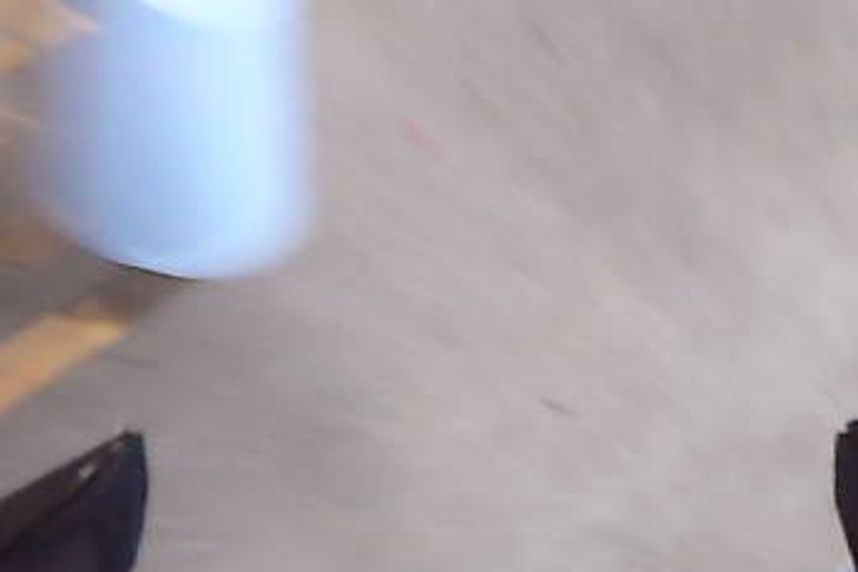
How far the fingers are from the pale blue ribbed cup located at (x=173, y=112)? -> 0.231 meters.
